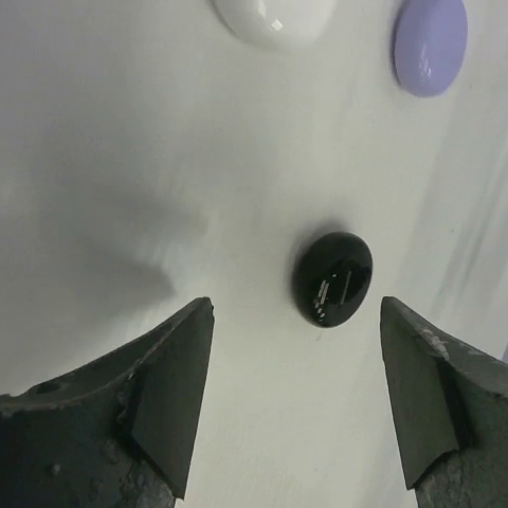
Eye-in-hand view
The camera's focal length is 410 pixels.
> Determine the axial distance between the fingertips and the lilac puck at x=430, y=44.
Around 11.4 cm.
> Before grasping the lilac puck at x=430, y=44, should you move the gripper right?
Yes.
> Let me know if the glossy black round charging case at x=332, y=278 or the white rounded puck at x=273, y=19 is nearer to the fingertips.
The glossy black round charging case.
